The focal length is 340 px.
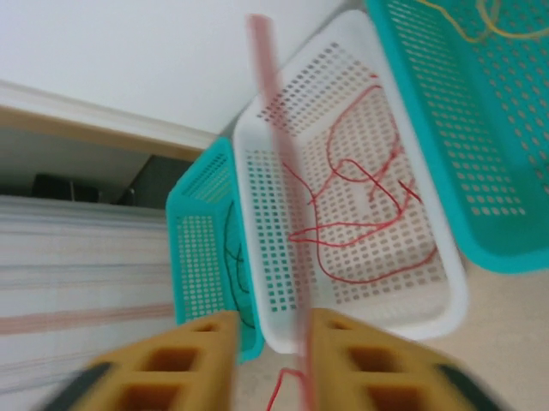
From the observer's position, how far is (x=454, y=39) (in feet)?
1.207

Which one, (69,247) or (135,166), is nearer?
(69,247)

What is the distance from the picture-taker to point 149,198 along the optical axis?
11.424 ft

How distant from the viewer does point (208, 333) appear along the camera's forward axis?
3.00 inches

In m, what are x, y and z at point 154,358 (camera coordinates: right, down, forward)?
(-0.025, 0.033, 0.072)

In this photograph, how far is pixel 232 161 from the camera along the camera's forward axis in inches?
21.23

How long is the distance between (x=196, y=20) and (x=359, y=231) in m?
0.386

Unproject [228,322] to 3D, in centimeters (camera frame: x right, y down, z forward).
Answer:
(-1.1, 3.1, 8.7)

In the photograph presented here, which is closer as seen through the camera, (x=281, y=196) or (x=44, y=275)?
(x=281, y=196)

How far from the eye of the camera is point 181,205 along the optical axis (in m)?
0.724

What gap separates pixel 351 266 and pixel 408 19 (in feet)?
0.988

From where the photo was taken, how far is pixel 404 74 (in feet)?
1.018

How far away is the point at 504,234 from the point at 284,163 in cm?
34.2

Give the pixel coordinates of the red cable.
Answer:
(273,95)

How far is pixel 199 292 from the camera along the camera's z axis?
2.207ft

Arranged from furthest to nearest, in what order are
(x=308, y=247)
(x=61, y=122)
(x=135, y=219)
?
(x=135, y=219) > (x=61, y=122) > (x=308, y=247)

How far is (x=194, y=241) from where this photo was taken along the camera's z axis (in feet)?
2.344

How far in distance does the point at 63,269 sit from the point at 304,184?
1.946 ft
